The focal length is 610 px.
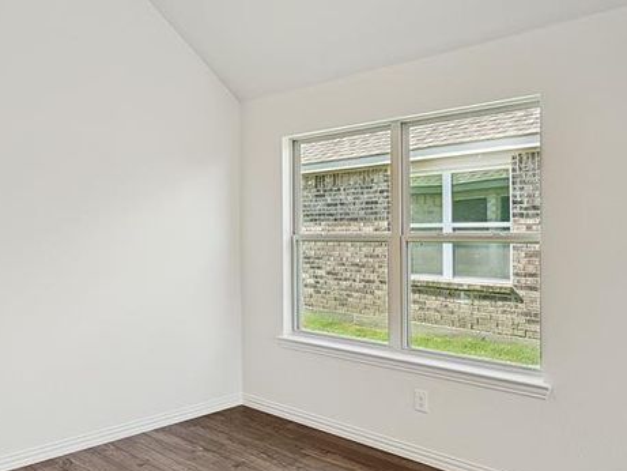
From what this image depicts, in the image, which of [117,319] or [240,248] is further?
[240,248]

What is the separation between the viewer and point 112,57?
3.68 meters

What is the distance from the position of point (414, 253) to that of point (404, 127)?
761mm

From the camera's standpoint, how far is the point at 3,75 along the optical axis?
315 centimetres

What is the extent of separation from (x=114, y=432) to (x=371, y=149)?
2407 millimetres

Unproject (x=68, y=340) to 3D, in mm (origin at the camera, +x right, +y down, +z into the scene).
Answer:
(-1454, 626, 3475)

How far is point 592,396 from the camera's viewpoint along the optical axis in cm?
297

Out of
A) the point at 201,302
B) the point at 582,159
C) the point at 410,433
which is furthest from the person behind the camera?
the point at 201,302

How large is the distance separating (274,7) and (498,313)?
214 cm

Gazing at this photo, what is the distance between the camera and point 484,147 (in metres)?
3.44

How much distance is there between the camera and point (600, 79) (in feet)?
9.65

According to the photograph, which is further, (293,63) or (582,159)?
(293,63)

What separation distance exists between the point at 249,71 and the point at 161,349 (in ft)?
6.51

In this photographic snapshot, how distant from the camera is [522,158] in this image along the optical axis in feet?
10.9

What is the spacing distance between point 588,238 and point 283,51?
2070 millimetres

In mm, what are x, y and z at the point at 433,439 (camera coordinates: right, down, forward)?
(639, 1117, 3484)

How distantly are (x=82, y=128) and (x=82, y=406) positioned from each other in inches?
65.9

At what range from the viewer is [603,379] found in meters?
2.94

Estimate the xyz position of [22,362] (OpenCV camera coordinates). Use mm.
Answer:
(-1634, 715, 3256)

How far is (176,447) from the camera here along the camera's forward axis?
362 cm

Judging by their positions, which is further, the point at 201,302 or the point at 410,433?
the point at 201,302

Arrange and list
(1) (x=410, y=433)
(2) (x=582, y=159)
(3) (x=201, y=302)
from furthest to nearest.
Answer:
(3) (x=201, y=302) > (1) (x=410, y=433) > (2) (x=582, y=159)

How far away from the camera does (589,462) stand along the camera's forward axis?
117 inches
